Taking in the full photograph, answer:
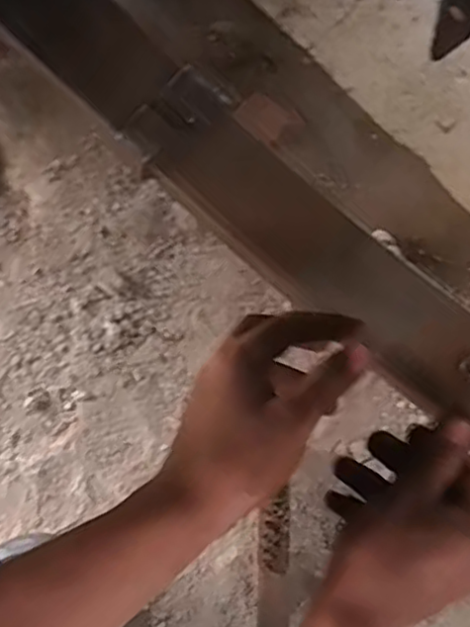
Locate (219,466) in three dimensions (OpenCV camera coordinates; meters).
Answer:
(-0.008, 0.074, 0.320)

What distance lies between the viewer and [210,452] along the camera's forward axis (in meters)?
0.32

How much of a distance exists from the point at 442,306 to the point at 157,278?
1.126 feet

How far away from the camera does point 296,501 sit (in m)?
0.64

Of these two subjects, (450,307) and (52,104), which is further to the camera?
(52,104)

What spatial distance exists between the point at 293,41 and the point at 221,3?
89mm

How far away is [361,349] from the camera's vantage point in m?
0.37

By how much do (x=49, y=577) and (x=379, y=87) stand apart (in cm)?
63.0

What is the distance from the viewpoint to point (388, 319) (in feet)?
1.45

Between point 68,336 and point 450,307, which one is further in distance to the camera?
point 68,336

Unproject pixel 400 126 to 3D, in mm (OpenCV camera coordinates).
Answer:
(173, -193, 746)

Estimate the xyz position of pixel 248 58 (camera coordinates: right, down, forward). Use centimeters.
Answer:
(1.5, -27.0, 77.8)

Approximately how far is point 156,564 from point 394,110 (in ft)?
1.93

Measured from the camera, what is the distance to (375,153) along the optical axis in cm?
73.7

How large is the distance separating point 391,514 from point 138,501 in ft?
0.44

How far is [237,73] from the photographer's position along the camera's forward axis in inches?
30.46

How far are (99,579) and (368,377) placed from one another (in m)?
0.42

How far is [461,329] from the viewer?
43.4 cm

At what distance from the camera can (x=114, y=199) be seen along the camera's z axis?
28.16 inches

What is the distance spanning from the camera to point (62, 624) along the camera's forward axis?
293 mm

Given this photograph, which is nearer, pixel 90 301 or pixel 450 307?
pixel 450 307
